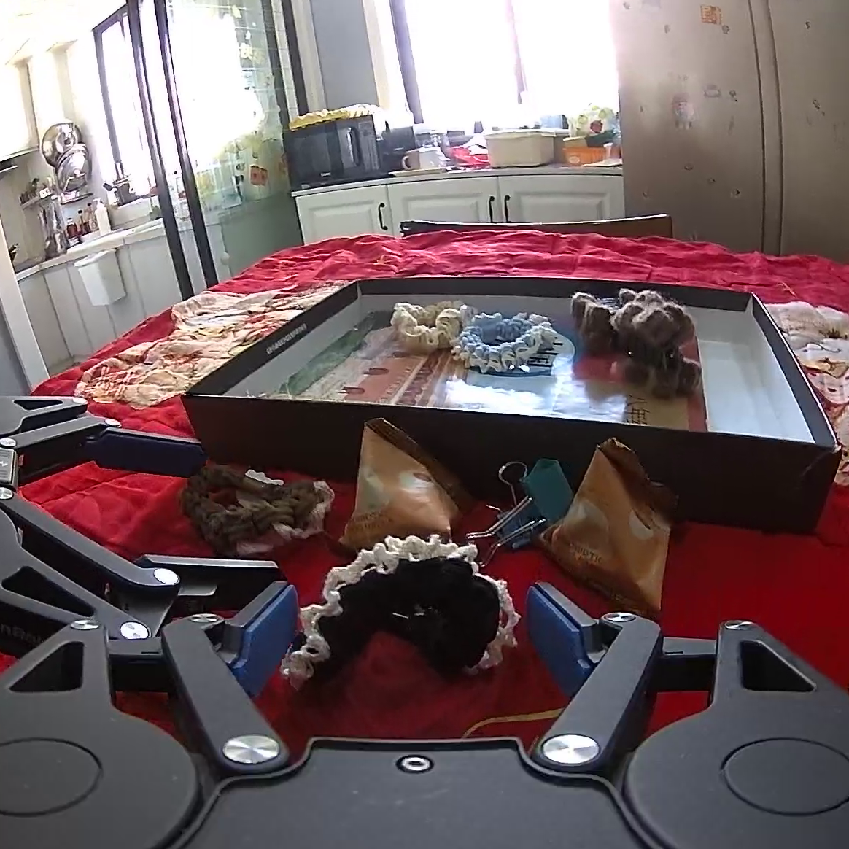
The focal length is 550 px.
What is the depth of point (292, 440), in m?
0.260
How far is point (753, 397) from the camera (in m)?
0.263
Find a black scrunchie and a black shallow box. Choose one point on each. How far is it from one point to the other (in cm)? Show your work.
Black scrunchie: at (435, 604), depth ≈ 13.5 cm
Black shallow box: at (763, 469), depth ≈ 17.4 cm
Difference across the image ≈ 13.0 cm
Depth difference = 17.4 - 13.5 = 3.9 cm
Straight-line distance = √(difference across the image² + depth difference²) = √(13.0² + 3.9²) = 13.6 cm
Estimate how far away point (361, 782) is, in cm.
5.1
